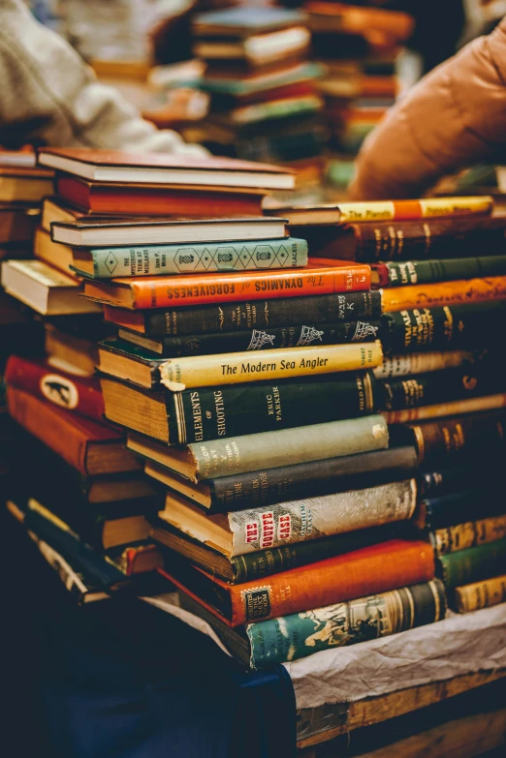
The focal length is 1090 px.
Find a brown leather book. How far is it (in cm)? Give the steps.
Location: (306, 582)
Edge pixels: (176, 586), (432, 564)
Apparent span = √((432 - 176)² + (586 - 564)²) = 257 px
Physical span ≈ 22.3 cm
Depth = focal length · physical span / apparent span = 1090 · 22.3 / 257 = 94.6 cm
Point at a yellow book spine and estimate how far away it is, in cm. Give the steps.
Location: (267, 365)
Edge pixels: (160, 375), (381, 353)
Apparent span = √((381 - 160)² + (375 - 353)²) = 222 px
Physical span ≈ 18.9 cm
Depth = focal length · physical span / apparent span = 1090 · 18.9 / 222 = 92.8 cm
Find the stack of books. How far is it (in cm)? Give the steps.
Location: (252, 417)
Edge pixels: (136, 158), (353, 638)
Apparent span = √((353 - 136)² + (638 - 158)²) = 527 px
Physical span ≈ 45.5 cm
Depth = focal length · physical span / apparent span = 1090 · 45.5 / 527 = 94.1 cm
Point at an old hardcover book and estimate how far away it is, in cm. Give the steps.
Location: (230, 287)
Edge pixels: (86, 294), (369, 277)
Apparent span = √((369 - 86)² + (294 - 277)²) = 284 px
Physical span ≈ 24.0 cm
Depth = focal length · physical span / apparent span = 1090 · 24.0 / 284 = 92.1 cm
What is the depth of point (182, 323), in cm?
90.0
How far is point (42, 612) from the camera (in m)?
1.071
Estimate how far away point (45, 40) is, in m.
1.237
